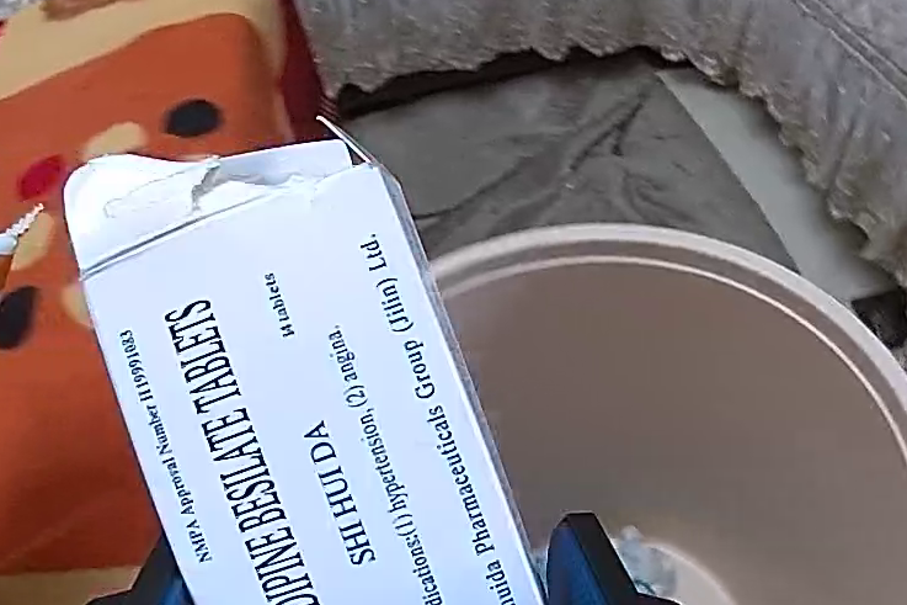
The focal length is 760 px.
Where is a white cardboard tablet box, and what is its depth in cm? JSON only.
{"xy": [315, 476], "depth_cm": 9.8}
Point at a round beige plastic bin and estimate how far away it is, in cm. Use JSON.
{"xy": [832, 402], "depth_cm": 25.6}
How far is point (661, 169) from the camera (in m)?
0.942
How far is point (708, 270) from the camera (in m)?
0.286
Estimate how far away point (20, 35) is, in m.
0.491
